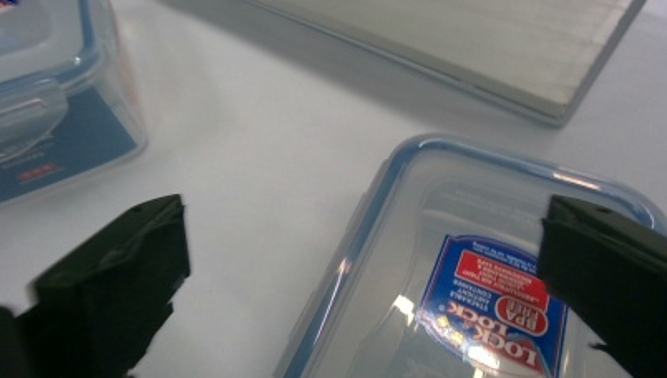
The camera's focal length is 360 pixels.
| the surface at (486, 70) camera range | 219 millimetres |
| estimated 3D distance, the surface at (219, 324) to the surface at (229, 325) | 5 millimetres |
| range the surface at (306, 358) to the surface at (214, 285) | 54 millimetres |
